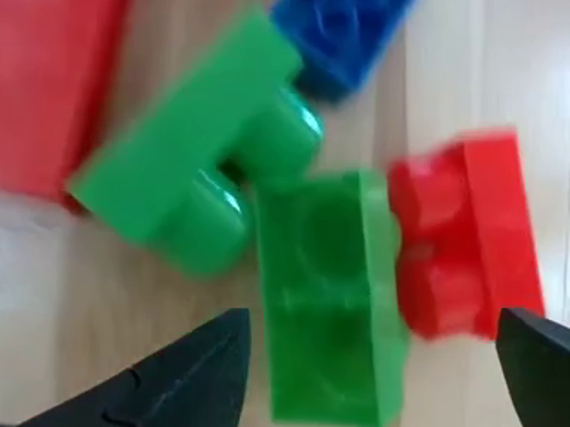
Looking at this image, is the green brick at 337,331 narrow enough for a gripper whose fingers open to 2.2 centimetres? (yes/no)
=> No
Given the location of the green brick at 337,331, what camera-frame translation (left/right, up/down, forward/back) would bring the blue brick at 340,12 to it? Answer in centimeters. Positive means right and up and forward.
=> -0.1, -9.0, -2.3
